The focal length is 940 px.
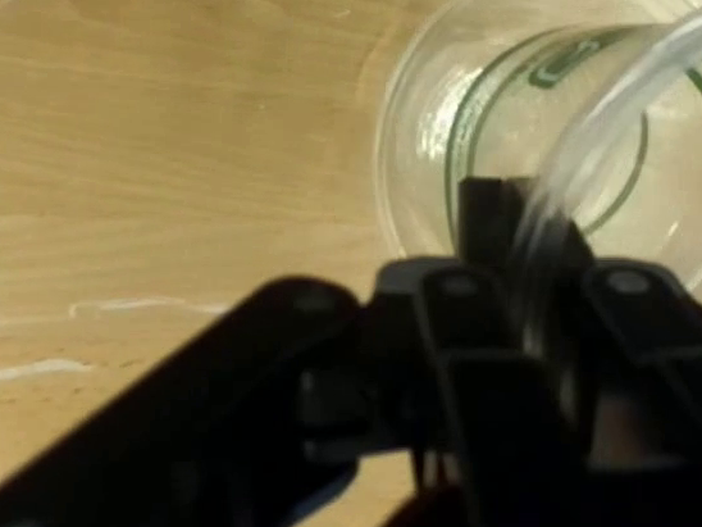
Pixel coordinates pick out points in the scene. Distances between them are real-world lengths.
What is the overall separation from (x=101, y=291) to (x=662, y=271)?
0.736ft

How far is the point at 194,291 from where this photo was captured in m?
0.322

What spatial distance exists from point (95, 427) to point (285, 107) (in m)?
0.222

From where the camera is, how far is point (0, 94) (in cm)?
29.4

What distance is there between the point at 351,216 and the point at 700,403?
0.764ft

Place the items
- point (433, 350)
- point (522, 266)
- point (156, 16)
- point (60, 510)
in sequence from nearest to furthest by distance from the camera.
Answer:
point (60, 510) < point (433, 350) < point (522, 266) < point (156, 16)

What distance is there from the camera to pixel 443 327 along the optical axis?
0.385ft

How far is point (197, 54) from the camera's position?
29.9 cm

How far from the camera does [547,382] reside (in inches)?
3.91

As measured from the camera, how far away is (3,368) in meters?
0.319

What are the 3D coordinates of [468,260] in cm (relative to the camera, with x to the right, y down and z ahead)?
(1.7, 0.0, 14.0)

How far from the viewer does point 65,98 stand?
11.70 inches

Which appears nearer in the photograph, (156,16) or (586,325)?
(586,325)

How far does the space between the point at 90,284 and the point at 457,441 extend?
0.806 feet

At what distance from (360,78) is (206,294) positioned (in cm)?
9.0

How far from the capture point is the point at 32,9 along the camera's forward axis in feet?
0.944

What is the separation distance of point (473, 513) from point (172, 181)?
24.6cm

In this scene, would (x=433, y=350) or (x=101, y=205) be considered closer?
(x=433, y=350)

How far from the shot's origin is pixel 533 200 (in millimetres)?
150

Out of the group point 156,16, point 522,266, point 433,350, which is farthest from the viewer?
point 156,16

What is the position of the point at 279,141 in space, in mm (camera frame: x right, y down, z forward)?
(-24, -41, 312)

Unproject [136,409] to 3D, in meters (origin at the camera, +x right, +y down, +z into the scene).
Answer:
(-0.023, 0.015, 0.101)

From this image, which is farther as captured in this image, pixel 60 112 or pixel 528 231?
pixel 60 112
